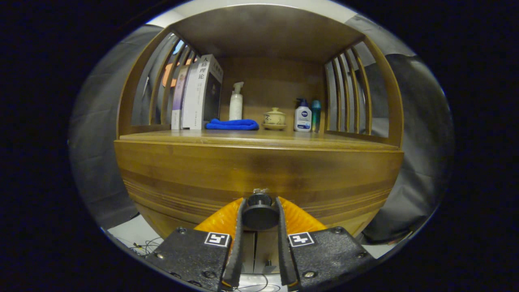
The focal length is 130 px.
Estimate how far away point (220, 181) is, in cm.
14.1
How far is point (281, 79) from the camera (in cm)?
44.8
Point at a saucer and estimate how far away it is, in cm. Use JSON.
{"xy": [275, 127], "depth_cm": 41.5}
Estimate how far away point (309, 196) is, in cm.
14.8
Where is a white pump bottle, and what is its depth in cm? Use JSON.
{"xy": [236, 102], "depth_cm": 41.8}
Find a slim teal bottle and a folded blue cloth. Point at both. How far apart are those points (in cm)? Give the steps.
Slim teal bottle: at (316, 114), depth ~ 46.1 cm
Folded blue cloth: at (232, 124), depth ~ 34.2 cm
Difference across the image ~ 29.6 cm
Depth difference = 46.1 - 34.2 = 11.9 cm
Total distance = sqrt(difference across the image**2 + depth difference**2) = sqrt(29.6**2 + 11.9**2) = 31.9 cm
